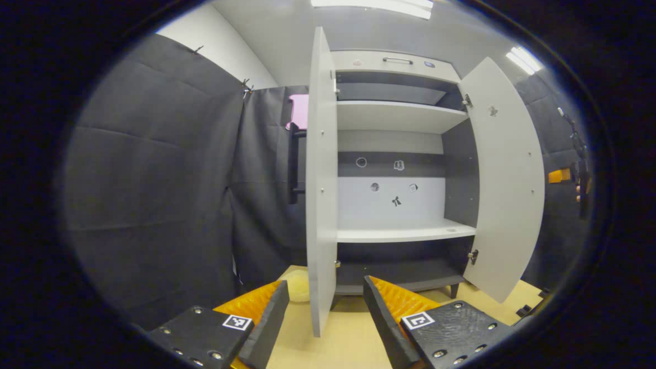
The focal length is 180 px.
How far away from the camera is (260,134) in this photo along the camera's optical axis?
1.040 meters

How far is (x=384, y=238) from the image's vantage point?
0.480m

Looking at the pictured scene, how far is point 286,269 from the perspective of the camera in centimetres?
97.0

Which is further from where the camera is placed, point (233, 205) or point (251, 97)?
point (251, 97)

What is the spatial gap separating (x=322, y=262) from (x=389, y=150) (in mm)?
657

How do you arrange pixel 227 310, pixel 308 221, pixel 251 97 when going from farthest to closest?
pixel 251 97 → pixel 308 221 → pixel 227 310

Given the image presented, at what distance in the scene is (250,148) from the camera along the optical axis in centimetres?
101.8

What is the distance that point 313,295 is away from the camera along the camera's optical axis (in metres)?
0.232

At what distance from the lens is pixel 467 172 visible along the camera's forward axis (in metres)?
0.514

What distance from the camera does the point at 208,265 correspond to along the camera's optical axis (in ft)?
2.258

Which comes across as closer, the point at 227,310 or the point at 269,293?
the point at 227,310

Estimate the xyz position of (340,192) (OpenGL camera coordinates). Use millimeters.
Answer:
(56, -42, -790)

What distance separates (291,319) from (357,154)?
2.645 feet

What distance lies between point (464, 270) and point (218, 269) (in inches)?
45.86

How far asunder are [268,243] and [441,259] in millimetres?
934

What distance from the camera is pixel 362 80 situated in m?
0.581

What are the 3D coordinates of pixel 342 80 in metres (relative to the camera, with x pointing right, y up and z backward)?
(0.058, 0.467, -0.585)

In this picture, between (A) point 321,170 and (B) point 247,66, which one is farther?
(B) point 247,66

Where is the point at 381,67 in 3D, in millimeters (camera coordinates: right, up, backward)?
(193, 480, -488)

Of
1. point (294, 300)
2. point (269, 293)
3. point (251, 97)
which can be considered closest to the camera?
point (269, 293)

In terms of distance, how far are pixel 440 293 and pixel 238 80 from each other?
1.892 m

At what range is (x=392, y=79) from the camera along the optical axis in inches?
21.30

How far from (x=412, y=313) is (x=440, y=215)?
807 millimetres
